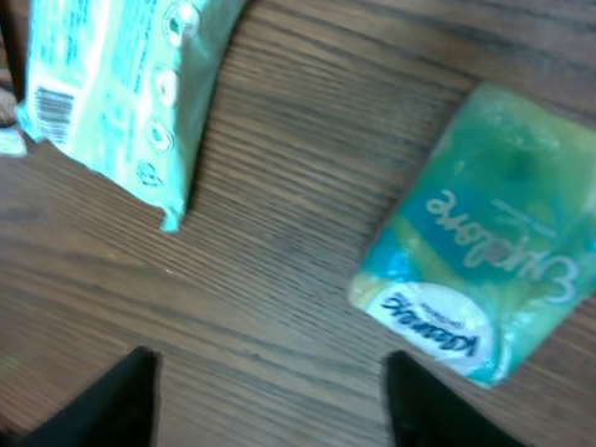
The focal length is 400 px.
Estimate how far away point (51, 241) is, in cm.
20.9
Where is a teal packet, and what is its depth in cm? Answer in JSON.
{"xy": [540, 196], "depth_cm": 9.3}
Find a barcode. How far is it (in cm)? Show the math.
Position in the image: (52, 101)
Endpoints: (36, 113), (69, 119)
Size in pixels = sqrt((69 - 36)**2 + (119 - 113)**2) = 34 px
True size ~ 1.2 cm
Distance = focal length * true size / size in pixels = 400 * 1.2 / 34 = 14.1 cm
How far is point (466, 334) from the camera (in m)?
0.11
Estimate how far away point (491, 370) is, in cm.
11.4
